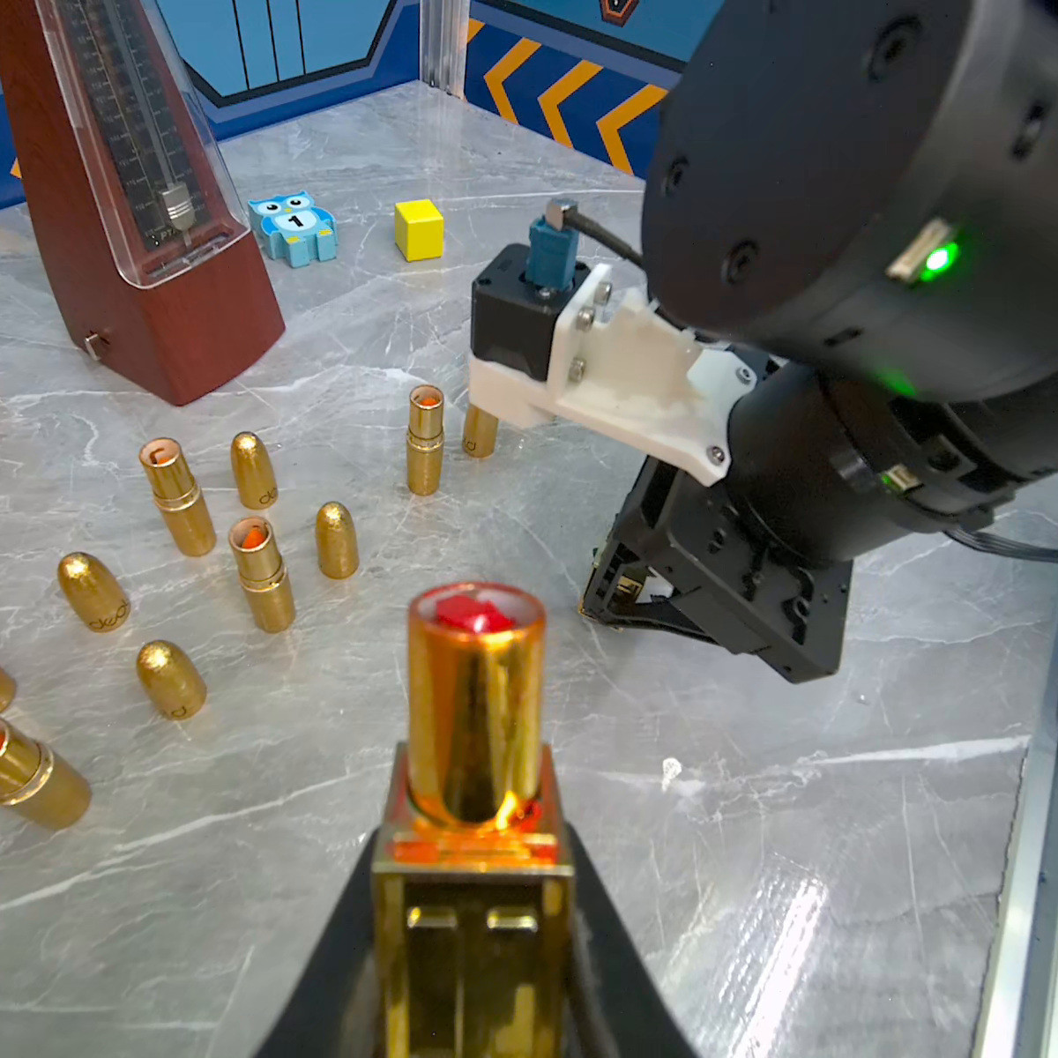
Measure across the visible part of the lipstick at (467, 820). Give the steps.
Physical size ≈ 2.1 cm
Endpoints: (384, 820), (563, 820)
Size in pixels = 563 − 384 = 179 px
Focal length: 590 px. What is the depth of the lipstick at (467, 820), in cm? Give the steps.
Depth = focal length × physical size ÷ size in pixels = 590 × 2.1 ÷ 179 = 6.9 cm
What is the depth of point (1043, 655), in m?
0.299
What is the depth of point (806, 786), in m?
0.249
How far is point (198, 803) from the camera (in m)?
0.224
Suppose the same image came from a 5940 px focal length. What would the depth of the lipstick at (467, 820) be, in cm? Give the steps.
Depth = focal length × physical size ÷ size in pixels = 5940 × 2.1 ÷ 179 = 69.7 cm
